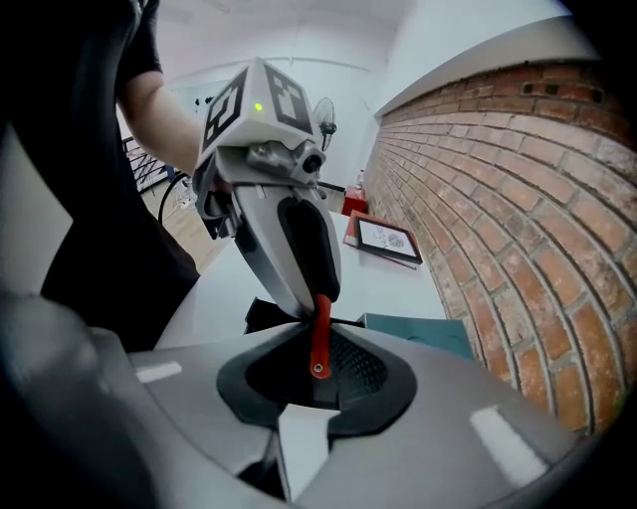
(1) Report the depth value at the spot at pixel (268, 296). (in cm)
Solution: I'd say 27.9 cm.
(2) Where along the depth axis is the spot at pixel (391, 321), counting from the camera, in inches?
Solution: Its depth is about 8.6 in.
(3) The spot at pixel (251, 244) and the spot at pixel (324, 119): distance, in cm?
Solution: Close to 237.9 cm.
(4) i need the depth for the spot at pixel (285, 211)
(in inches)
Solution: 4.6 in.
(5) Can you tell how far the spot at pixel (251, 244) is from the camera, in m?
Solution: I'd say 0.105 m.
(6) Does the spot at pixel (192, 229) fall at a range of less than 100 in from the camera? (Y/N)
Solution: Y
